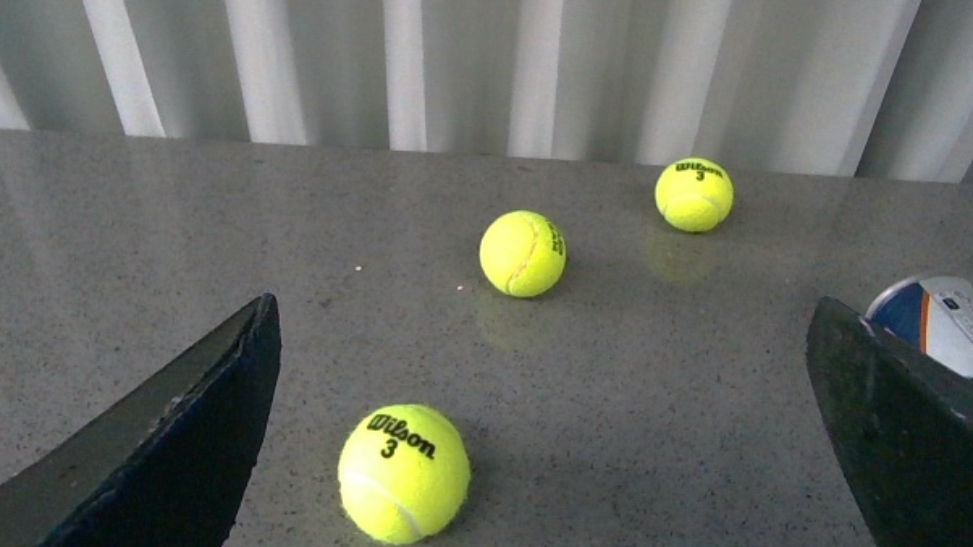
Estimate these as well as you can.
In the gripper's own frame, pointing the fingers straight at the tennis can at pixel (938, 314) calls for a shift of 8.5 in right and 5.6 in down.
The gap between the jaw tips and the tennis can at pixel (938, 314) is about 12.0 in.
